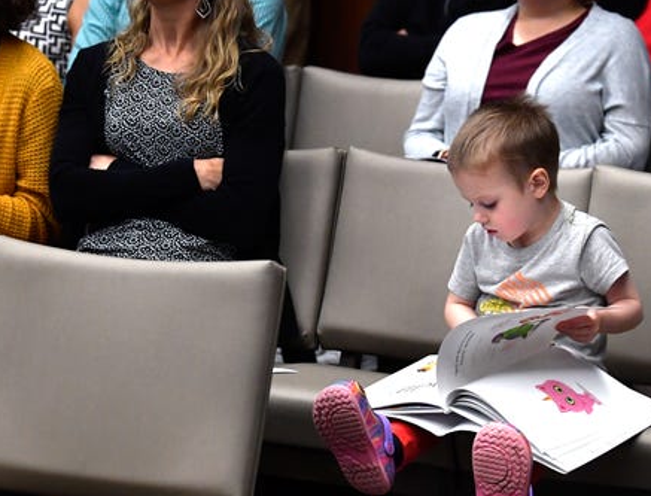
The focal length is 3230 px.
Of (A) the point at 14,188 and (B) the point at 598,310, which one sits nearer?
(B) the point at 598,310

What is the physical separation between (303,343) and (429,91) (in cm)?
117

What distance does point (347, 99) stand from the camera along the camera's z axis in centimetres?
854

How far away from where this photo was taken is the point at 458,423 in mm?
5681

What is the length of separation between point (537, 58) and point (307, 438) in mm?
1881

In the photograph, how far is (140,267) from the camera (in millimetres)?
5264

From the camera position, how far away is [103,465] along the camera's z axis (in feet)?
17.0

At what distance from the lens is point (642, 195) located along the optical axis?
6485 mm

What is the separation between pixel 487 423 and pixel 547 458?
116 mm

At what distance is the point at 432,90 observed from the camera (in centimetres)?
783

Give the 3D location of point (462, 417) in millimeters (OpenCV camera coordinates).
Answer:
(241, 299, 5695)

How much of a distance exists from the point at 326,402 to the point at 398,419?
34 cm

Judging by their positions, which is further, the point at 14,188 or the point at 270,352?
the point at 14,188

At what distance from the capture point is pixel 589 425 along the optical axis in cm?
562

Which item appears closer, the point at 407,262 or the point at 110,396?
the point at 110,396

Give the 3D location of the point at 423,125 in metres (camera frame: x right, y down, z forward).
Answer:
(0.24, -0.30, 7.86)

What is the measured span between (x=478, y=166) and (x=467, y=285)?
408 millimetres

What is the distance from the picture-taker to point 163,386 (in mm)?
5154

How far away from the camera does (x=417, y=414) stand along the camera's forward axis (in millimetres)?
5731

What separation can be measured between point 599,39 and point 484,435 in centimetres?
231

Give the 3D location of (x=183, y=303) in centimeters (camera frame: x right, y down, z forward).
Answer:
(-23, 9, 519)
